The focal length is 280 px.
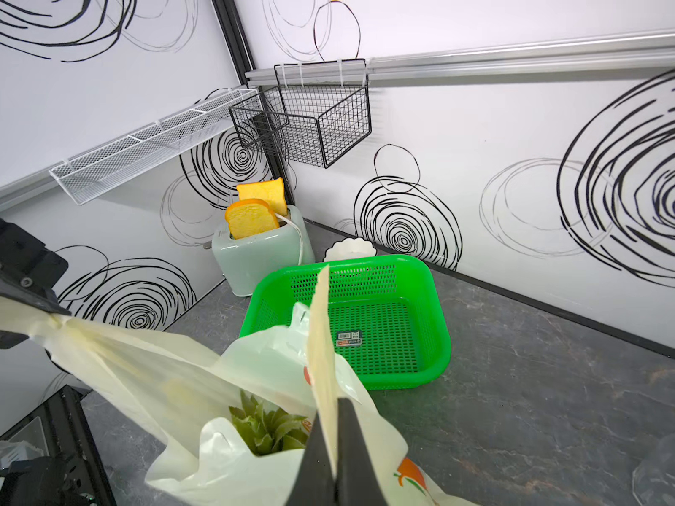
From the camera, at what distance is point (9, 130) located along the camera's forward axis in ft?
1.562

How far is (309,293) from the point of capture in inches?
26.32

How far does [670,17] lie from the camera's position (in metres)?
0.311

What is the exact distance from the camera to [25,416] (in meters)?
0.604

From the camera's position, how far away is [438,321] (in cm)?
48.4

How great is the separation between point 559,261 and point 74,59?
0.968 metres

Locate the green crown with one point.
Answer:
(266, 429)

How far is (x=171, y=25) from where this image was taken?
1.979 feet

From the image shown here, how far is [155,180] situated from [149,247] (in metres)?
0.157

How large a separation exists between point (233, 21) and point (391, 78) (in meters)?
0.445

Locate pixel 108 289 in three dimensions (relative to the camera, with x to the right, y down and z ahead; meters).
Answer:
(-0.540, 0.081, 0.660)

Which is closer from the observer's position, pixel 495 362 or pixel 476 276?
pixel 495 362

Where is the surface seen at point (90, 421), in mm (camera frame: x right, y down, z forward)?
(-505, 322, 575)

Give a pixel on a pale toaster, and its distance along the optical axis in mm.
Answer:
(261, 258), 662 mm

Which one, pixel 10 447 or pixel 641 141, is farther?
pixel 10 447

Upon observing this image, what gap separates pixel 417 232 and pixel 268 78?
19.93 inches

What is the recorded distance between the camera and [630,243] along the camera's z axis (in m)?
0.459

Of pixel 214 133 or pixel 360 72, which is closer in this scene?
pixel 360 72

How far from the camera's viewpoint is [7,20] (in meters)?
0.445
